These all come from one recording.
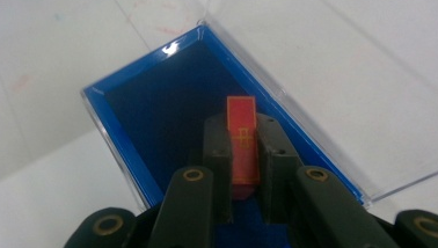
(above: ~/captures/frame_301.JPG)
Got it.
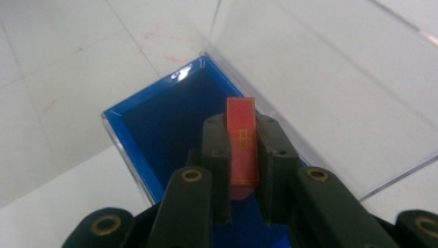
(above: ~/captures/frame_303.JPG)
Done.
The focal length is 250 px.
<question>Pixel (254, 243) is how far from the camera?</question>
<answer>12.9 centimetres</answer>
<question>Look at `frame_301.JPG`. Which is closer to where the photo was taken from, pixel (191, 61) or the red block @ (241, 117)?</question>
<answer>the red block @ (241, 117)</answer>
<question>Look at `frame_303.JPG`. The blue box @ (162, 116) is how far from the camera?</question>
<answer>16.2 centimetres</answer>
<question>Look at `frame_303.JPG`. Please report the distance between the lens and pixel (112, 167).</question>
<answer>16.4 centimetres</answer>
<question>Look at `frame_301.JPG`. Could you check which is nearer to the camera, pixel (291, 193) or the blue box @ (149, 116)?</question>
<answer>pixel (291, 193)</answer>
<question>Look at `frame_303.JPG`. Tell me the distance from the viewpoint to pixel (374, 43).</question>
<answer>20.5 centimetres</answer>
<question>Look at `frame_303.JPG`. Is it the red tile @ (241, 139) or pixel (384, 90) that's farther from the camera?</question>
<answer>pixel (384, 90)</answer>
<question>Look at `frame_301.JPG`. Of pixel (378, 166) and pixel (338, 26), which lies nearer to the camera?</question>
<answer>pixel (378, 166)</answer>
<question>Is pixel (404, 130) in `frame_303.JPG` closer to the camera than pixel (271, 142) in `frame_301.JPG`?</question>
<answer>no</answer>
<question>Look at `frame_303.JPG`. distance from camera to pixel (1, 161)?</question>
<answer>16.9 centimetres</answer>
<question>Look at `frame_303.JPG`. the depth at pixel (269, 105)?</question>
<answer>18.2 centimetres</answer>
